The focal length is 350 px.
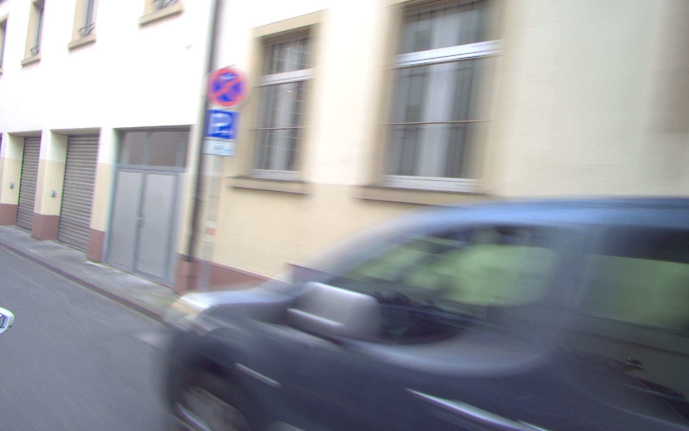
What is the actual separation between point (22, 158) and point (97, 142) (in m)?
5.13

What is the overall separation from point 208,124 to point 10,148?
35.1 ft

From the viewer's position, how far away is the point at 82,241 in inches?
353

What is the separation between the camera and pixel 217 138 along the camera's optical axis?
518 centimetres

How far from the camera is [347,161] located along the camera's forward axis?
4.33 meters

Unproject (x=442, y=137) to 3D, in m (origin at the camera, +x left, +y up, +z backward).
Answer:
(-1.02, 0.89, -3.74)

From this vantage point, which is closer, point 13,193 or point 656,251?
point 656,251

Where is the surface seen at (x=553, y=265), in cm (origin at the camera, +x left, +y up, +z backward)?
(-72, -14, -124)

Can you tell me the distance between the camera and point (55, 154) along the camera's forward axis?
31.4 feet

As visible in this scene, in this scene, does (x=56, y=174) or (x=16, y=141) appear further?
(x=16, y=141)

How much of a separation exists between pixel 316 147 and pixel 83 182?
25.8ft

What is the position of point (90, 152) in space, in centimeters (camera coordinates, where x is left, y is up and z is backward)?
(654, 179, -905)

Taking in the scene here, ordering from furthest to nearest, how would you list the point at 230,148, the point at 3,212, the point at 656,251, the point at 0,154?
1. the point at 0,154
2. the point at 3,212
3. the point at 230,148
4. the point at 656,251

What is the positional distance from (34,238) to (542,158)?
12031mm

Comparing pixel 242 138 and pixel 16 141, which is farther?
pixel 16 141

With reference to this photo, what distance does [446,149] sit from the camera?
384cm

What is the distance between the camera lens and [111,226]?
25.2 ft

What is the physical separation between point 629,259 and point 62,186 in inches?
484

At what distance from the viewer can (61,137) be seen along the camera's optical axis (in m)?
9.63

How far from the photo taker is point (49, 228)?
31.6 feet

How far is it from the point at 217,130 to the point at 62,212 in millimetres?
7516

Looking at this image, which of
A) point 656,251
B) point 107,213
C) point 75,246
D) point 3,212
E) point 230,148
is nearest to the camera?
point 656,251

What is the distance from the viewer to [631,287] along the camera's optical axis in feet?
3.81
